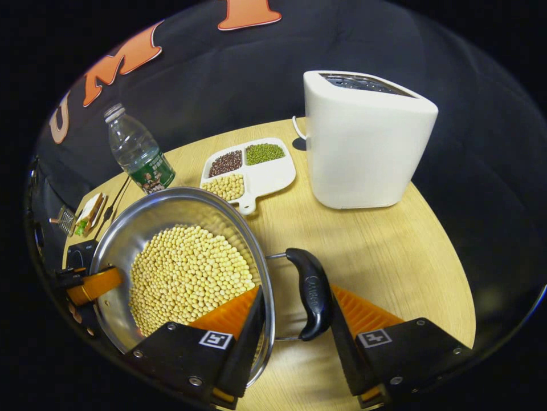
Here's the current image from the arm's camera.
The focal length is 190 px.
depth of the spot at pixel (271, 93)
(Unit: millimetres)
Approximately 416 millimeters.
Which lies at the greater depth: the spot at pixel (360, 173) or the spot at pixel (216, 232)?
The spot at pixel (216, 232).
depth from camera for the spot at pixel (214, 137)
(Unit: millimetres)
Approximately 443 millimeters.
